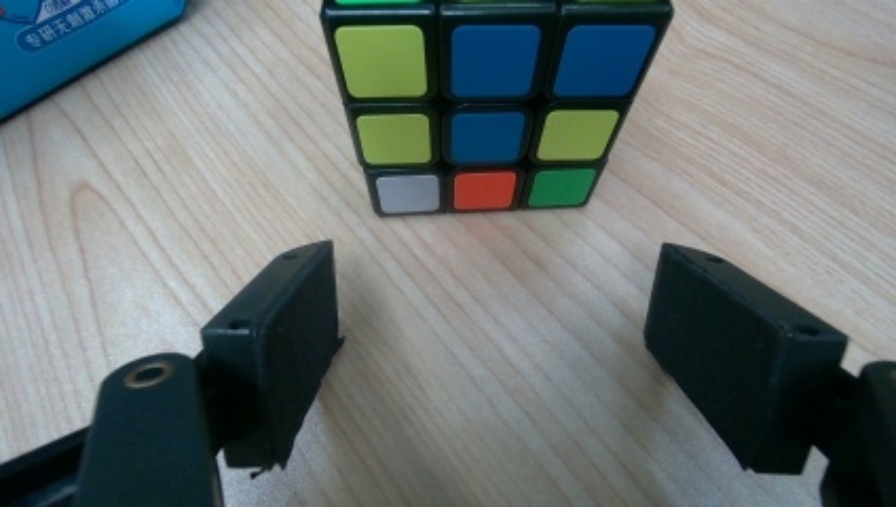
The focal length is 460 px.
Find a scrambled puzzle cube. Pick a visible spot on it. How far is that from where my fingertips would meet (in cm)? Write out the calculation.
Where the fingertips would meet: at (483, 288), depth ≈ 11.2 cm
Scrambled puzzle cube: at (489, 85), depth ≈ 8.2 cm
Forward = object depth - fingertip depth = 8.2 - 11.2 = -3.0 cm
Right of the fingertips ≈ -0.1 cm
Down from the fingertips ≈ -3.8 cm
Total distance = √(forward² + right² + down²) = √((-3.0)² + (-0.1)² + (-3.8)²) = 4.8 cm
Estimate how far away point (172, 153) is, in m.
0.129
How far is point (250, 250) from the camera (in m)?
0.115
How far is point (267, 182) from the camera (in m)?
0.124
